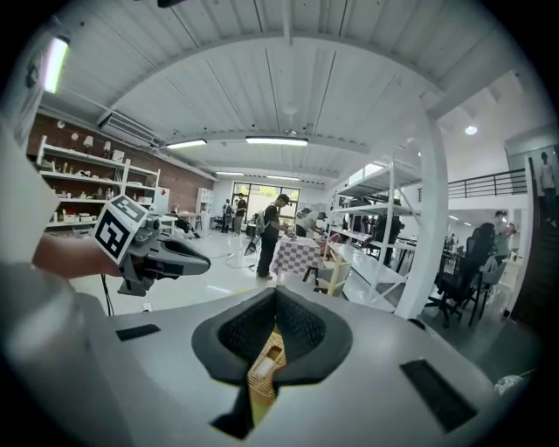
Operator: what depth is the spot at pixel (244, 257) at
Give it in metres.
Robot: Somewhere near 3.160 metres.
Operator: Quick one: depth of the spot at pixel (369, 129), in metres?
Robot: The spot at pixel (369, 129) sits about 1.823 metres away.
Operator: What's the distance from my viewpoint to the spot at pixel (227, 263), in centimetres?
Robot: 268.6 centimetres from the camera.
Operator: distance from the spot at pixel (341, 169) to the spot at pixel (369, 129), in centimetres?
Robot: Roughly 220.2 centimetres in a straight line.
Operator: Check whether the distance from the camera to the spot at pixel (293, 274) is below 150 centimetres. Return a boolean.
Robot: false
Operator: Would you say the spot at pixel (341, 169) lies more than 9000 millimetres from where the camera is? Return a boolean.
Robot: false
